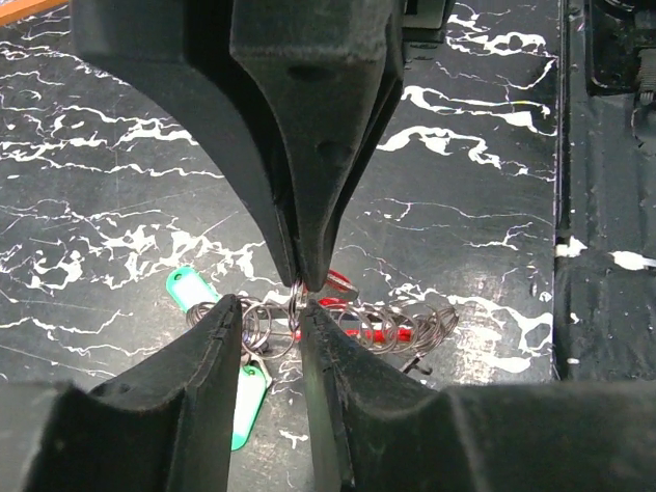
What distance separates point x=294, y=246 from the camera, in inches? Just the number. 5.6
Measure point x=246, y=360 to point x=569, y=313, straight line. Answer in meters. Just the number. 0.193
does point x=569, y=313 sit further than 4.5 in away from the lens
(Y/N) Y.
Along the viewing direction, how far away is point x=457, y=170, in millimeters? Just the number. 324
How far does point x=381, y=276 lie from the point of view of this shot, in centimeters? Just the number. 29.2
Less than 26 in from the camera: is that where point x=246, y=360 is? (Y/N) Y.
